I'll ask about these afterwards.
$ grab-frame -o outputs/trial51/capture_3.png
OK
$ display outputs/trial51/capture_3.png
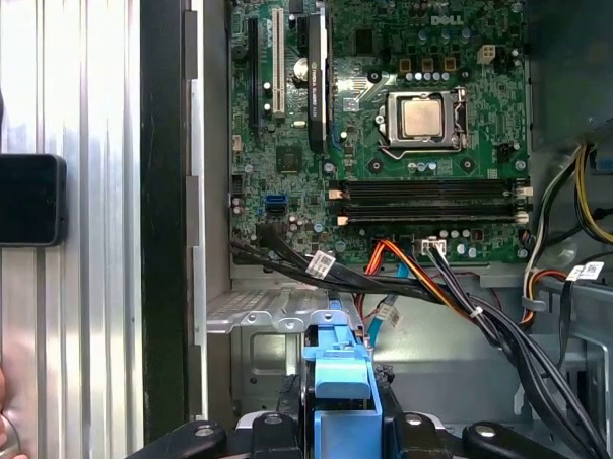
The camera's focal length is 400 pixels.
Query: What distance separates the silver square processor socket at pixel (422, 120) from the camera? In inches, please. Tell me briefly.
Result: 12.8 in from the camera.
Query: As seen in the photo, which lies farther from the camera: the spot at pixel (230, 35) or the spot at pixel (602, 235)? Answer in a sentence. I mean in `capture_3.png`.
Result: The spot at pixel (230, 35) is more distant.
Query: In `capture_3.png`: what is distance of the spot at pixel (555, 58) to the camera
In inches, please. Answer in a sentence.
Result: It's about 11.8 in away.
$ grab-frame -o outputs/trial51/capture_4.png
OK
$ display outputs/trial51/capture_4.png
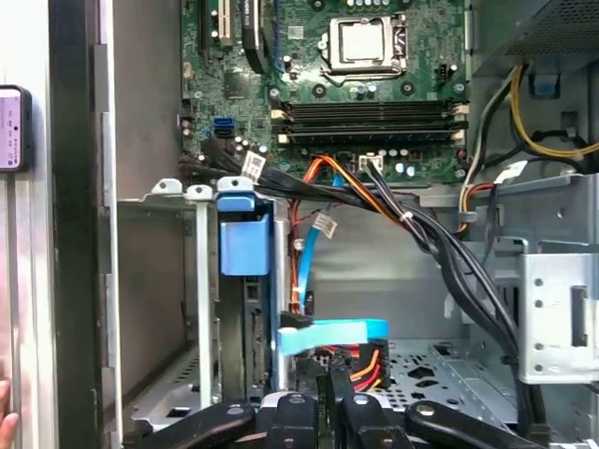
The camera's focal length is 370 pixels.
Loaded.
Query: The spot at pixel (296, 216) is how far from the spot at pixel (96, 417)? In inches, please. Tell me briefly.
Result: Estimated: 6.5 in.
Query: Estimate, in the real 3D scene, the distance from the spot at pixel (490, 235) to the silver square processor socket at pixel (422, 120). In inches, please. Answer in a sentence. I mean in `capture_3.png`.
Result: My estimate is 4.3 in.
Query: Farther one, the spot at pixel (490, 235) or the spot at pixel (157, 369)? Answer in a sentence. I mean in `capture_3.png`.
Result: It would be the spot at pixel (490, 235).
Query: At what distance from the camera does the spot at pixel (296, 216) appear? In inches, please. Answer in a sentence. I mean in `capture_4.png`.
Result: I'd say 10.5 in.
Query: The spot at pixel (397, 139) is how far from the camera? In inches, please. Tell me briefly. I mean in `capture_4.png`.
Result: Roughly 12.0 in from the viewpoint.
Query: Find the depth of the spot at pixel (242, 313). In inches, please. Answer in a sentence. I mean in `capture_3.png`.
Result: That's 8.7 in.
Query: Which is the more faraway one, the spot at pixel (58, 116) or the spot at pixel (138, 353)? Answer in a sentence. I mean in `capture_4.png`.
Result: The spot at pixel (138, 353) is the more distant one.
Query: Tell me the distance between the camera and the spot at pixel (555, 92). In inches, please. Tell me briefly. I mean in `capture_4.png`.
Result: Estimated at 12.6 in.
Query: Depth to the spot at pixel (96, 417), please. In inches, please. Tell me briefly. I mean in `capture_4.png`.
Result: Somewhere near 6.7 in.
